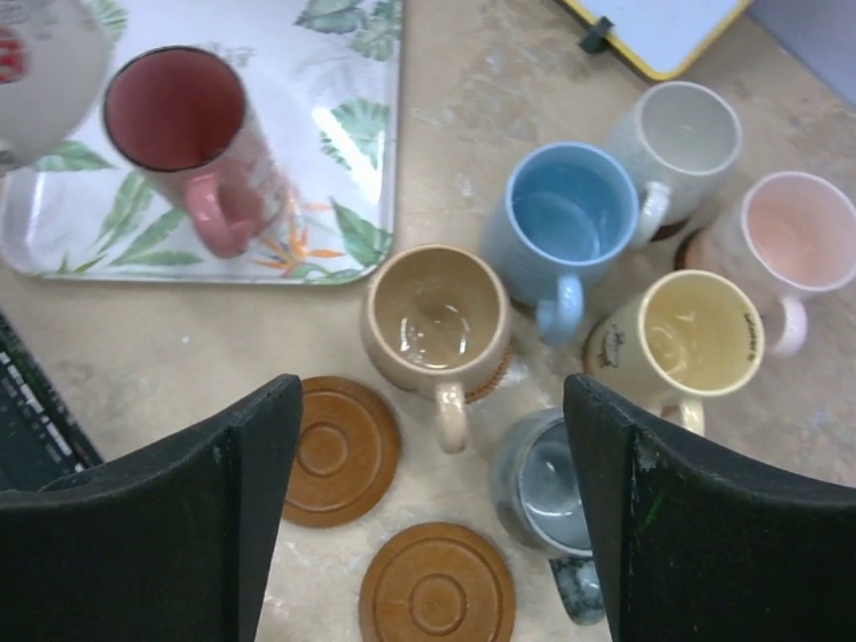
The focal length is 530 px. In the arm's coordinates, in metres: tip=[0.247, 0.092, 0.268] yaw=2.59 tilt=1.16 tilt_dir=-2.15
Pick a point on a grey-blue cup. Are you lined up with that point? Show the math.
Grey-blue cup: pixel (563, 221)
Going straight down, the gripper lands at: (420, 438)
Gap right in the picture ≈ 0.117 m
Gap up in the picture ≈ 0.173 m
Picture right, in the arm's axes = (cos(yaw), sin(yaw)) = (cos(2.59), sin(2.59)) = (-0.852, 0.524)
Picture up, in the arm's axes = (-sin(yaw), cos(yaw)) = (-0.524, -0.852)
Move = gap right × picture right + gap up × picture up = 0.117 × (-0.852, 0.524) + 0.173 × (-0.524, -0.852) = (-0.190, -0.086) m
New position = tip + move = (0.247, 0.092) + (-0.190, -0.086) = (0.057, 0.006) m
Distance to move = √((-0.190)² + (-0.086)²) = 0.209 m
Lined up (within 0.02 m)? 0.209 ≥ 0.02, so no
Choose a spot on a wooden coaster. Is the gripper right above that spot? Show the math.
Wooden coaster: pixel (438, 582)
Going straight down, the gripper lands at: (420, 438)
Gap right in the picture ≈ 0.012 m
Gap up in the picture ≈ -0.100 m
Picture right, in the arm's axes = (cos(yaw), sin(yaw)) = (cos(2.59), sin(2.59)) = (-0.852, 0.524)
Picture up, in the arm's axes = (-sin(yaw), cos(yaw)) = (-0.524, -0.852)
Move = gap right × picture right + gap up × picture up = 0.012 × (-0.852, 0.524) + (-0.100) × (-0.524, -0.852) = (0.042, 0.091) m
New position = tip + move = (0.247, 0.092) + (0.042, 0.091) = (0.289, 0.183) m
Distance to move = √(0.042² + 0.091²) = 0.100 m
Lined up (within 0.02 m)? 0.100 ≥ 0.02, so no
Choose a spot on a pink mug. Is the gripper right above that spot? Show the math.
Pink mug: pixel (179, 117)
Going straight down, the gripper lands at: (420, 438)
Gap right in the picture ≈ -0.175 m
Gap up in the picture ≈ 0.221 m
Picture right, in the arm's axes = (cos(yaw), sin(yaw)) = (cos(2.59), sin(2.59)) = (-0.852, 0.524)
Picture up, in the arm's axes = (-sin(yaw), cos(yaw)) = (-0.524, -0.852)
Move = gap right × picture right + gap up × picture up = -0.175 × (-0.852, 0.524) + 0.221 × (-0.524, -0.852) = (0.033, -0.280) m
New position = tip + move = (0.247, 0.092) + (0.033, -0.280) = (0.280, -0.188) m
Distance to move = √(0.033² + (-0.280)²) = 0.282 m
Lined up (within 0.02 m)? 0.282 ≥ 0.02, so no
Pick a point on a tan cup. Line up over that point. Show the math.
Tan cup: pixel (435, 324)
Going straight down, the gripper lands at: (420, 438)
Gap right in the picture ≈ 0.011 m
Gap up in the picture ≈ 0.087 m
Picture right, in the arm's axes = (cos(yaw), sin(yaw)) = (cos(2.59), sin(2.59)) = (-0.852, 0.524)
Picture up, in the arm's axes = (-sin(yaw), cos(yaw)) = (-0.524, -0.852)
Move = gap right × picture right + gap up × picture up = 0.011 × (-0.852, 0.524) + 0.087 × (-0.524, -0.852) = (-0.055, -0.068) m
New position = tip + move = (0.247, 0.092) + (-0.055, -0.068) = (0.192, 0.024) m
Distance to move = √((-0.055)² + (-0.068)²) = 0.087 m
Lined up already (within 0.02 m)? 0.087 ≥ 0.02, so no
